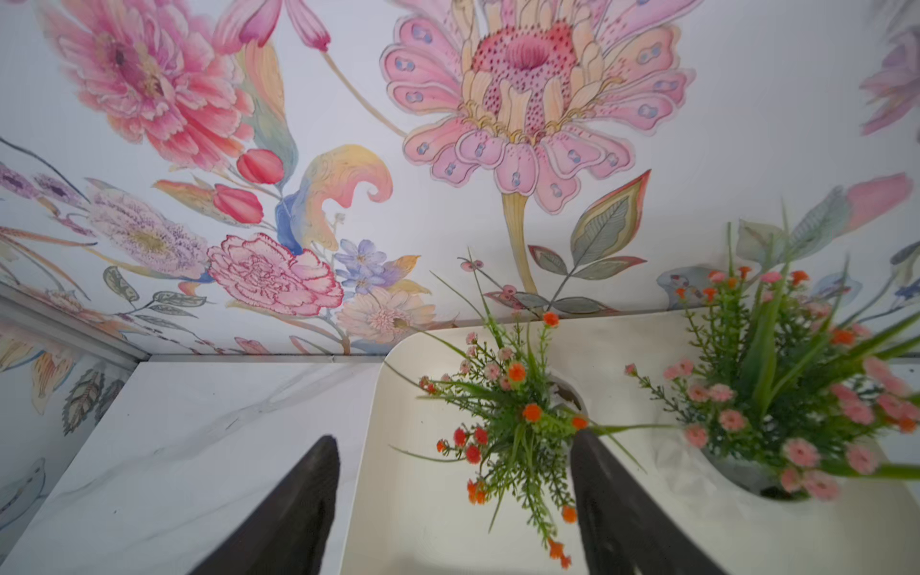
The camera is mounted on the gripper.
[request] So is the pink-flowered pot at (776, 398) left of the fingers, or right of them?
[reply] Should be right.
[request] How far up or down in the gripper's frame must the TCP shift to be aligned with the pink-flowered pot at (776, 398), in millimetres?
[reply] The gripper should go 45 mm down.
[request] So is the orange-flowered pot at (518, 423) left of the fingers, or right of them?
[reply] Should be right.
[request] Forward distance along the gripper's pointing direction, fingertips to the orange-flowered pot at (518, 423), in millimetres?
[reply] Around 74 mm forward.
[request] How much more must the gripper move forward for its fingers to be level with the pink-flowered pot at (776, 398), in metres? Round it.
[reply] Around 0.07 m forward.
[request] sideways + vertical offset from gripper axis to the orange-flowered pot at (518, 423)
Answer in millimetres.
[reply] You'd move 40 mm right and 73 mm down.
